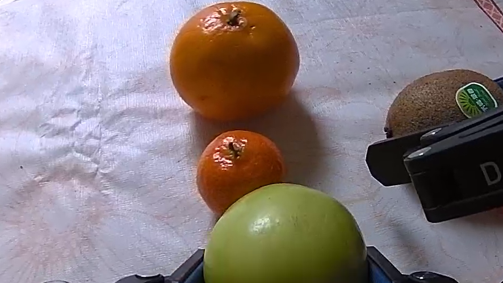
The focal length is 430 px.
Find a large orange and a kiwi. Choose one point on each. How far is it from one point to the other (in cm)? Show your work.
Large orange: at (235, 58), depth ≈ 17.7 cm
Kiwi: at (427, 104), depth ≈ 17.9 cm
Difference across the image ≈ 8.6 cm
Depth difference = 17.9 - 17.7 = 0.2 cm
Total distance = √(difference across the image² + depth difference²) = √(8.6² + 0.2²) = 8.6 cm
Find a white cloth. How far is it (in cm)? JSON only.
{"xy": [61, 169], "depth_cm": 18.7}
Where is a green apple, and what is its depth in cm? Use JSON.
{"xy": [285, 256], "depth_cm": 11.3}
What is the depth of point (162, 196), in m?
0.183
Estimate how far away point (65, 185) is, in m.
0.182
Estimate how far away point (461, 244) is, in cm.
17.6
